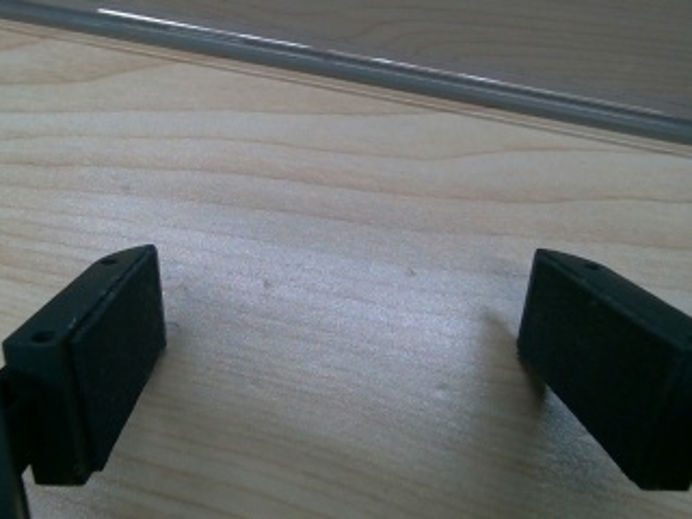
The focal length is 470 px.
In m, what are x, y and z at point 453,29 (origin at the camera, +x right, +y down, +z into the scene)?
(0.034, -0.073, 0.153)

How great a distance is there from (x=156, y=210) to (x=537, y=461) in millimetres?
102

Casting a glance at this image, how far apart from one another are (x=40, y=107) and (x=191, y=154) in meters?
0.049

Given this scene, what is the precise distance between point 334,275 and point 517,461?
0.177 feet

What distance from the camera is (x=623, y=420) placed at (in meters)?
0.070

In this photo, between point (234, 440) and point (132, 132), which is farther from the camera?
point (132, 132)

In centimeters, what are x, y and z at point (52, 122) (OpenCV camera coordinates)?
(-8.3, -3.9, 12.5)

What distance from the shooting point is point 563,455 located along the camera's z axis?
0.320 feet

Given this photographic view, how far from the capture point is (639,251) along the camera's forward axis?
12.2cm

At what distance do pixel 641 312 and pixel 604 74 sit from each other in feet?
0.360

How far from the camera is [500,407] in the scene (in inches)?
3.97

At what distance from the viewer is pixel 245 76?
138 mm

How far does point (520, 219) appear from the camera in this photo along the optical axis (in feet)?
0.404

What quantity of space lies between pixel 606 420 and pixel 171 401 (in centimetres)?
7.8

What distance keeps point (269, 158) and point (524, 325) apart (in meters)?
0.075

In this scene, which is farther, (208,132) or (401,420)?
(208,132)

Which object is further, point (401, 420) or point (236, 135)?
point (236, 135)

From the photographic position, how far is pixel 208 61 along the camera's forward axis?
13.9 cm

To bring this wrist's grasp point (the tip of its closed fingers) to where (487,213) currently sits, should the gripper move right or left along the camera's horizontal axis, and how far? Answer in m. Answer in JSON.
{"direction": "right", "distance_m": 0.037}

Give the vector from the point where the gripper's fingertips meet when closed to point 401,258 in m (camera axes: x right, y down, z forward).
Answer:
(0.014, -0.007, 0.002)

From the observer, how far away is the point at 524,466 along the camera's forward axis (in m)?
0.096

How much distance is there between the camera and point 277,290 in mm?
108

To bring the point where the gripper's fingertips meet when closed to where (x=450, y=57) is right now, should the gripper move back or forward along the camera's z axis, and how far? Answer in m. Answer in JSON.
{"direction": "forward", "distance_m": 0.034}

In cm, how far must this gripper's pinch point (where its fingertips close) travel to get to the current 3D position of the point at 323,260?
0.8

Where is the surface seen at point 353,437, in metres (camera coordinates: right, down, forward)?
(0.001, 0.036, 0.095)
